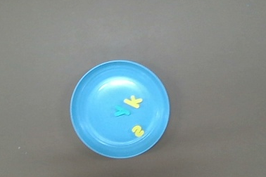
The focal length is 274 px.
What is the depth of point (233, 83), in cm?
56.4
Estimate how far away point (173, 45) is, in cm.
55.8
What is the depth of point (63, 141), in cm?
57.6
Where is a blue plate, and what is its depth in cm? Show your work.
Location: (101, 126)
Edge pixels: (70, 109), (169, 109)
Apparent size = 169 - 70 = 99 px
Real size ~ 19.9 cm
Depth = focal length * real size / apparent size = 274 * 19.9 / 99 = 55.1 cm
